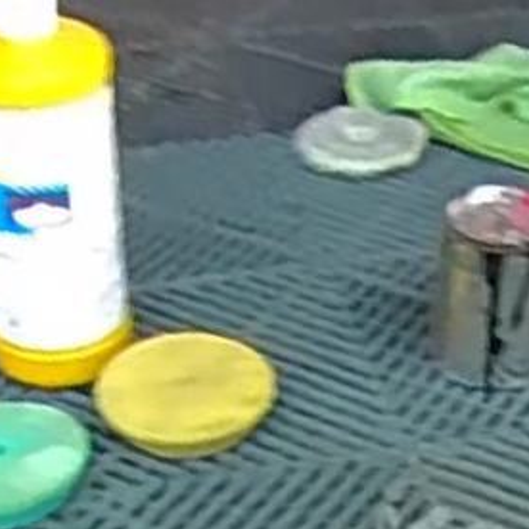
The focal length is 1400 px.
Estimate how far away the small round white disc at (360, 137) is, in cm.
106.2
